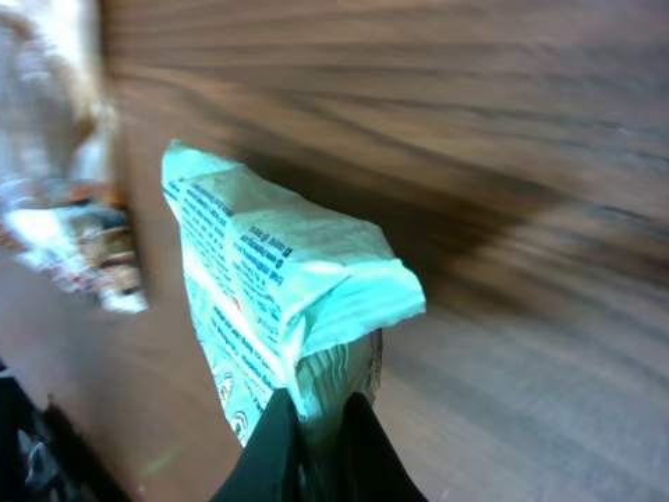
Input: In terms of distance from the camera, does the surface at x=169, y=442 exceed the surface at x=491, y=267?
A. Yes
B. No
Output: A
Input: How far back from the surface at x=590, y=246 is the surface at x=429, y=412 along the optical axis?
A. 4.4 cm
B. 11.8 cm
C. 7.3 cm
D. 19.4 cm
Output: A
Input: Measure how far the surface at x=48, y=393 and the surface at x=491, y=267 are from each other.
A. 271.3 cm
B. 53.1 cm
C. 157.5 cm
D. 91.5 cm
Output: B
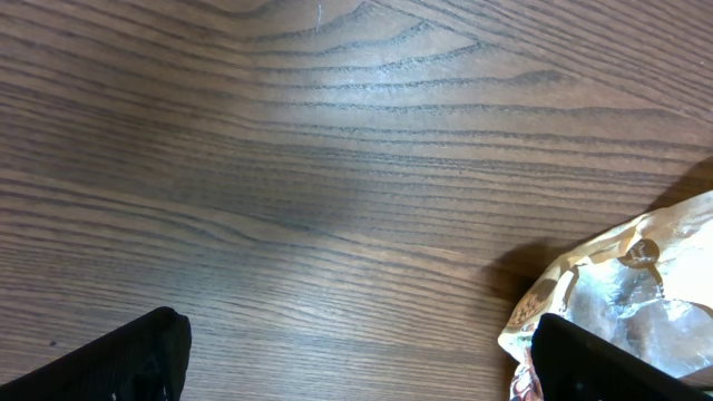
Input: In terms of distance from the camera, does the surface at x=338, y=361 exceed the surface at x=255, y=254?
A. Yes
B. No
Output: A
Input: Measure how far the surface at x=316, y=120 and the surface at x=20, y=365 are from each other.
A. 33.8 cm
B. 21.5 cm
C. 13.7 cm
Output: B
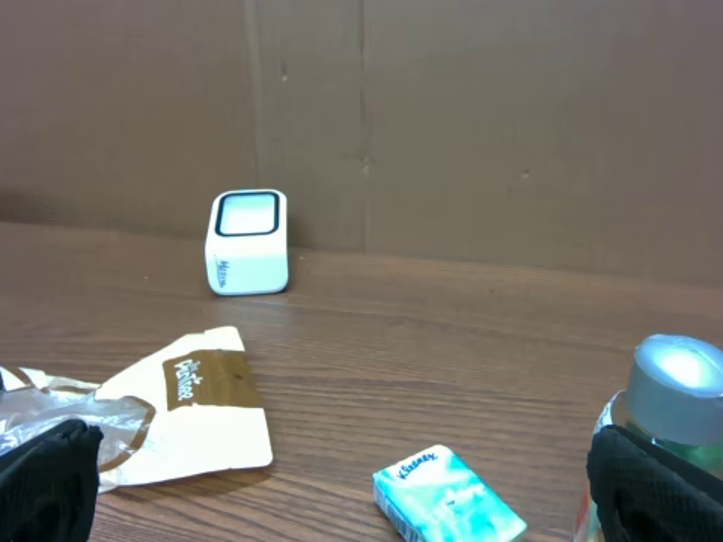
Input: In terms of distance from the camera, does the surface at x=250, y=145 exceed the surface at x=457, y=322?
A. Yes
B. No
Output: A
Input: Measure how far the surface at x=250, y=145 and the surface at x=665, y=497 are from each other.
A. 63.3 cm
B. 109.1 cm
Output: A
